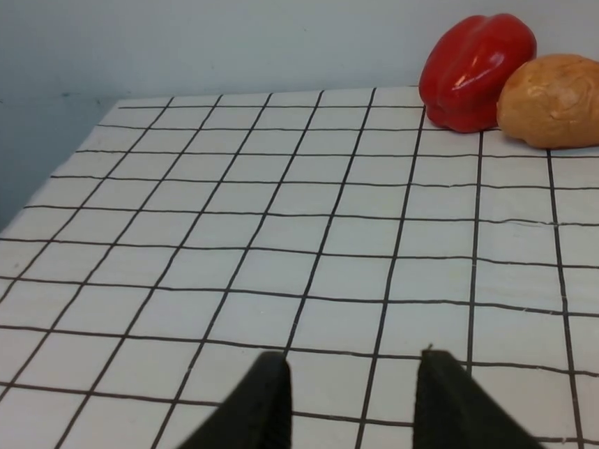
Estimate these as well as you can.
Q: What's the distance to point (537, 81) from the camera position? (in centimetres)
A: About 39.5 cm from the camera.
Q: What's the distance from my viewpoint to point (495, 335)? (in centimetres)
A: Depth: 30.3 cm.
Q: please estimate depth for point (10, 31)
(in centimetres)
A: Estimated at 56.1 cm.
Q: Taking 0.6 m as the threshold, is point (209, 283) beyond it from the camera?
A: No
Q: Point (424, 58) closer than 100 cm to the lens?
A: Yes
